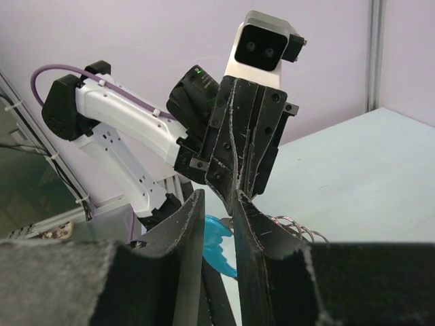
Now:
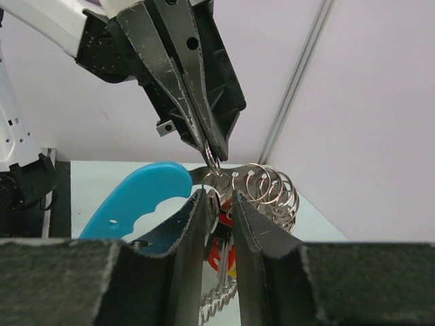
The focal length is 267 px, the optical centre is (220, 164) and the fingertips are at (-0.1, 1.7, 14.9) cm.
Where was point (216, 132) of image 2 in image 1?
[251, 186]
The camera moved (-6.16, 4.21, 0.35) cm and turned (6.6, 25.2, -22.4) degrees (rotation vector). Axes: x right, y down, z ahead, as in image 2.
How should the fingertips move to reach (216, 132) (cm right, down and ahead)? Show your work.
In image 1: (251, 186)
Lens distortion: small
Corrected for the turn = (251, 186) rotated by (-6.6, -25.2, 22.4) degrees = (114, 206)
Disparity in x = 114 - 216 = -102 px
Pixels from centre = 114 - 220 = -106 px
Depth = (focal length * move right - pixels from centre * move ahead) / disparity = (267 * (-6.16) - (-106) * 0.35) / (-102) = (-1644.72 - (-37.1)) / (-102) = -1607.62 / (-102) = 15.8 cm
Right of the camera = (x - centre x) * depth / focal length = (216 - 220) * 15.8 / 267 = -0.2 cm
Down from the camera = (y - centre y) * depth / focal length = (132 - 164) * 15.8 / 267 = -1.9 cm
Offset = (right, down, depth) - fingertips = (-0.2, -1.9, 15.8) - (-0.1, 1.7, 14.9) = (-0.1, -3.6, 0.9) cm
Would the fingertips close on that exact spot? no
